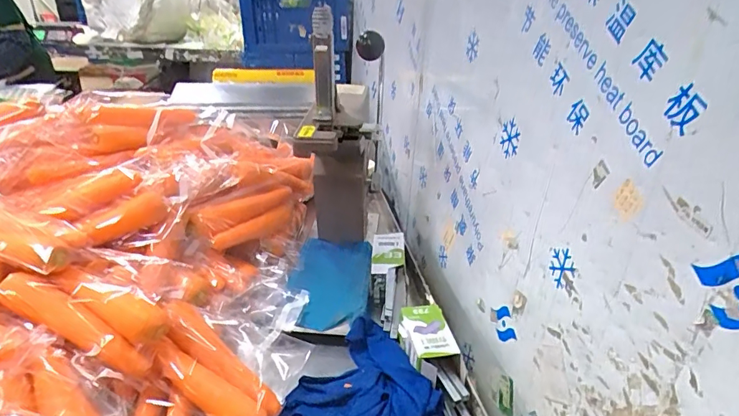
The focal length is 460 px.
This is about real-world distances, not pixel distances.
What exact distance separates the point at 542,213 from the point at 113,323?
52.7cm

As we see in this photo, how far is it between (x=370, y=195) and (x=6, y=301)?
745 mm

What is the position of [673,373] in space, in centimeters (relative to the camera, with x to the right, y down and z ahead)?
(23.5, 12.8, 35.7)

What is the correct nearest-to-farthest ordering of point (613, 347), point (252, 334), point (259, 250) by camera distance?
point (613, 347)
point (252, 334)
point (259, 250)

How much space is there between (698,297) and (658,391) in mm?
90

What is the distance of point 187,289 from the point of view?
67.5 centimetres

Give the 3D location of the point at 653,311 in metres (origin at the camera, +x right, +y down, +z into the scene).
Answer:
(0.230, 0.084, 0.374)

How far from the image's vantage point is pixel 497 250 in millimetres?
649

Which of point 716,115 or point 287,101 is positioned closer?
point 716,115

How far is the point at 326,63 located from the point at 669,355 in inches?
22.04

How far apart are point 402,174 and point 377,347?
0.55 metres

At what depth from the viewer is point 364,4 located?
1565 mm

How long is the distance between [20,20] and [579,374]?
102.81 inches

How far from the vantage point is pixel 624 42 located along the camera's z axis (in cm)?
49.1

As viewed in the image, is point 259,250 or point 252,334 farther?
point 259,250

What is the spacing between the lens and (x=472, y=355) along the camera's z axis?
2.417ft

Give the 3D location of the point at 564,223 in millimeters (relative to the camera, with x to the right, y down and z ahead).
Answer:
(209, 17, 496)

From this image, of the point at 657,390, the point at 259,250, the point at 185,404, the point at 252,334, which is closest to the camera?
the point at 657,390

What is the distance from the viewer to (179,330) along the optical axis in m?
0.58

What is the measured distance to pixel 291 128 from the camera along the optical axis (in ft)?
3.83

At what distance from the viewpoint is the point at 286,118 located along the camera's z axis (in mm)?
1191

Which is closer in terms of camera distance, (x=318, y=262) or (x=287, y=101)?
(x=318, y=262)

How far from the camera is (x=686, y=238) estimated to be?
1.132 feet
